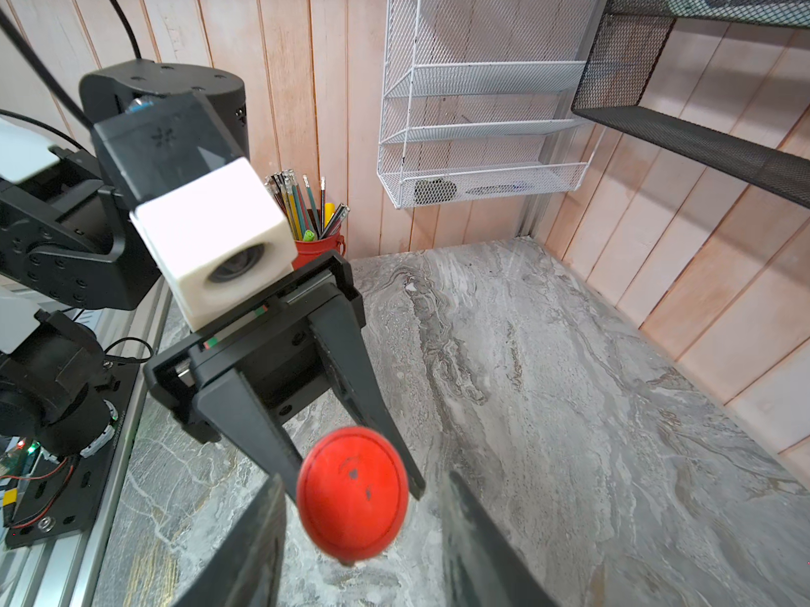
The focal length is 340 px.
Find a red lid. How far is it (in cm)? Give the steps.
Pixel: (353, 489)
Opposite edges: (297, 505), (407, 482)
Size in pixels = √((407 − 297)² + (505 − 482)²) = 112 px
Real size ≈ 3.2 cm
Depth = focal length × real size ÷ size in pixels = 340 × 3.2 ÷ 112 = 9.7 cm
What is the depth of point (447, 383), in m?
0.451
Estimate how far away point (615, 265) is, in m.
0.583
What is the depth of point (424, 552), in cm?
31.5
